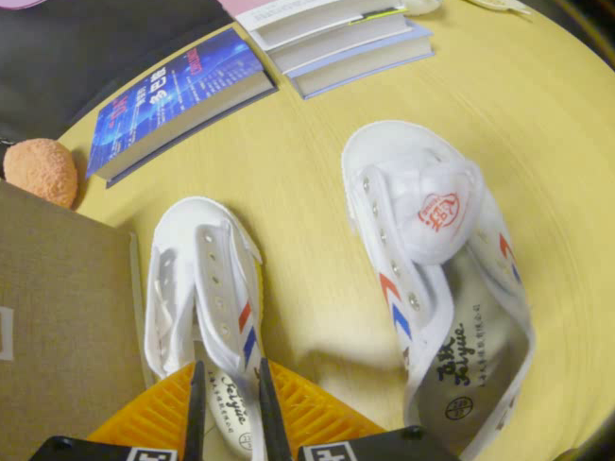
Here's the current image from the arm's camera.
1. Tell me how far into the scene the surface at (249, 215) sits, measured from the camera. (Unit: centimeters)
26.1
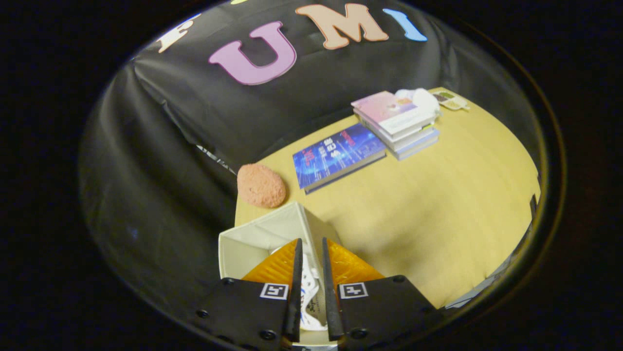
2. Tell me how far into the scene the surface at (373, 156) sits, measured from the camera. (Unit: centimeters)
40.8
